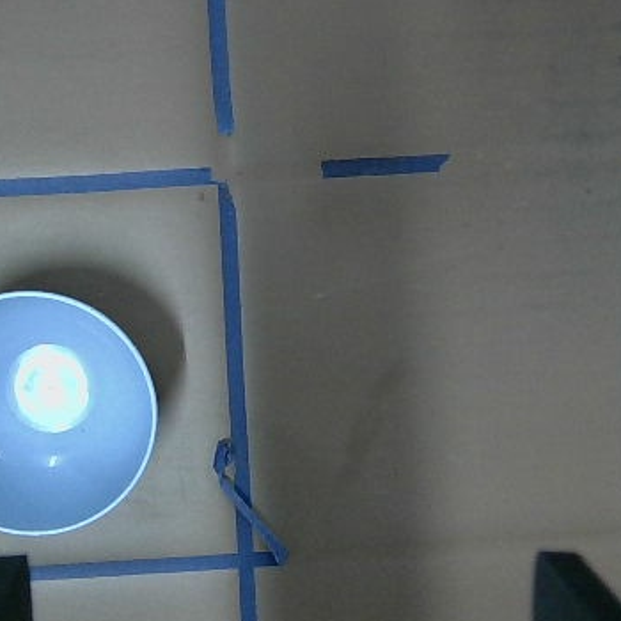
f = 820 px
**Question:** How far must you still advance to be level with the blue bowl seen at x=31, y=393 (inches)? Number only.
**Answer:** 12.7

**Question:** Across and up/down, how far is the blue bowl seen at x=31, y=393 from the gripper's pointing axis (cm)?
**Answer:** 12.8 to the left, then 5.3 down

